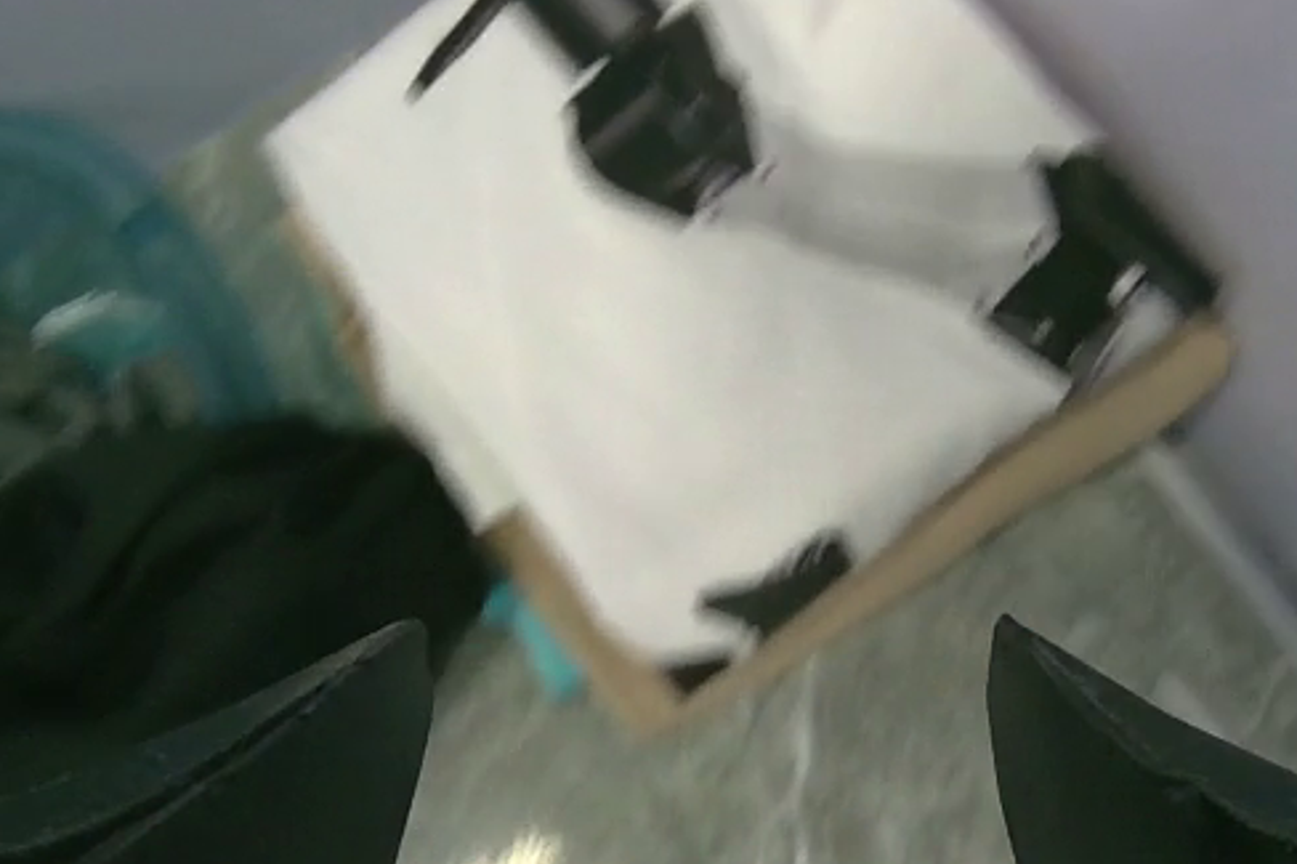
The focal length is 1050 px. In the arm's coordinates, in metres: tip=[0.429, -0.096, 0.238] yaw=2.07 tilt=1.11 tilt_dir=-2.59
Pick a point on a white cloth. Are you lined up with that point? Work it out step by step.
White cloth: pixel (700, 400)
Going straight down, the gripper lands at: (800, 721)
Error right in the image ≈ -0.024 m
Error up in the image ≈ 0.089 m
Image right, in the arm's axes = (cos(yaw), sin(yaw)) = (cos(2.07), sin(2.07)) = (-0.479, 0.878)
Image up, in the arm's axes = (-sin(yaw), cos(yaw)) = (-0.878, -0.479)
Move = error right × image right + error up × image up = -0.024 × (-0.479, 0.878) + 0.089 × (-0.878, -0.479) = (-0.067, -0.064) m
Target = tip + move = (0.429, -0.096) + (-0.067, -0.064) = (0.362, -0.160) m
Length of the move = √((-0.067)² + (-0.064)²) = 0.093 m
Lined up (within 0.02 m)? 0.093 ≥ 0.02, so no
